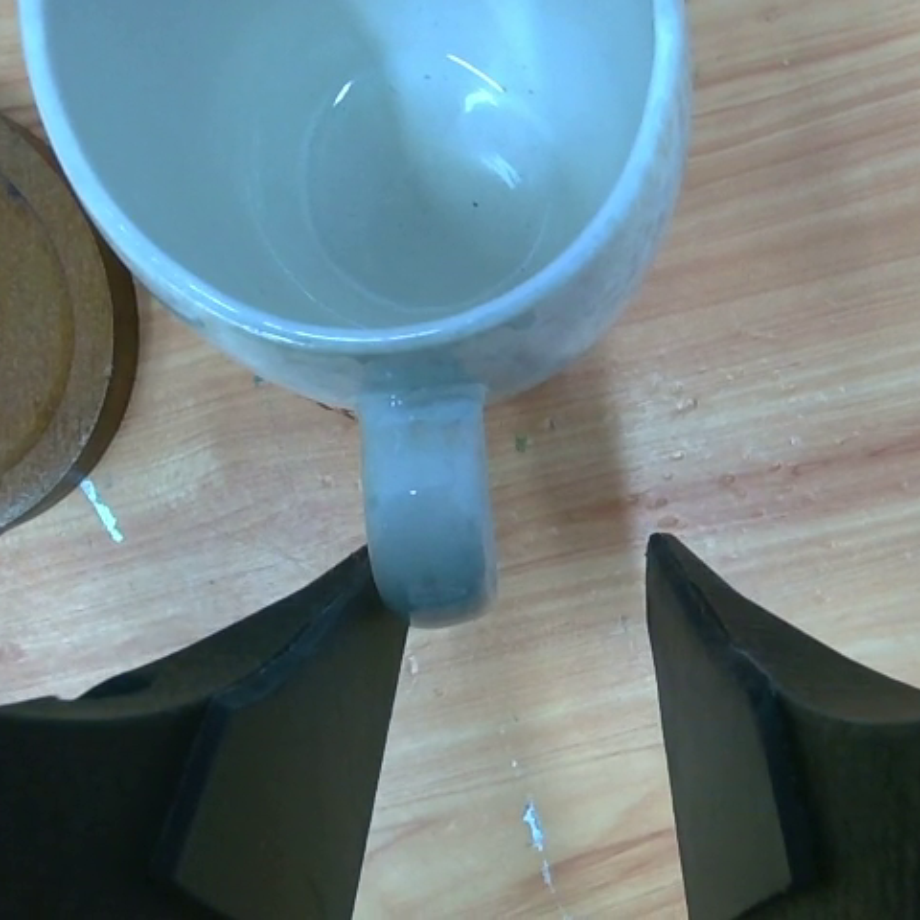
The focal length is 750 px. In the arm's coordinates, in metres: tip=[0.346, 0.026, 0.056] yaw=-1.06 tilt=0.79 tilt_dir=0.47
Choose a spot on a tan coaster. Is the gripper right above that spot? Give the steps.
Tan coaster: pixel (43, 298)
Spot straight below the gripper: (527, 519)
Error right in the picture ~ -0.111 m
Error up in the picture ~ 0.053 m
Picture right, in the arm's axes = (cos(yaw), sin(yaw)) = (cos(-1.06), sin(-1.06)) = (0.489, -0.872)
Picture up, in the arm's axes = (-sin(yaw), cos(yaw)) = (0.872, 0.489)
Move = error right * picture right + error up * picture up = -0.111 * (0.489, -0.872) + 0.053 * (0.872, 0.489) = (-0.008, 0.123) m
New position = tip + move = (0.346, 0.026) + (-0.008, 0.123) = (0.338, 0.149) m
Distance to move = sqrt((-0.008)**2 + 0.123**2) = 0.123 m
Lined up (within 0.02 m)? 0.123 >= 0.02, so no
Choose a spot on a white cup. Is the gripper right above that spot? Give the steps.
White cup: pixel (405, 202)
Spot straight below the gripper: (527, 519)
Error right in the picture ~ -0.028 m
Error up in the picture ~ 0.077 m
Picture right, in the arm's axes = (cos(yaw), sin(yaw)) = (cos(-1.06), sin(-1.06)) = (0.489, -0.872)
Picture up, in the arm's axes = (-sin(yaw), cos(yaw)) = (0.872, 0.489)
Move = error right * picture right + error up * picture up = -0.028 * (0.489, -0.872) + 0.077 * (0.872, 0.489) = (0.053, 0.062) m
New position = tip + move = (0.346, 0.026) + (0.053, 0.062) = (0.399, 0.088) m
Distance to move = sqrt(0.053**2 + 0.062**2) = 0.082 m
Lined up (within 0.02 m)? 0.082 >= 0.02, so no
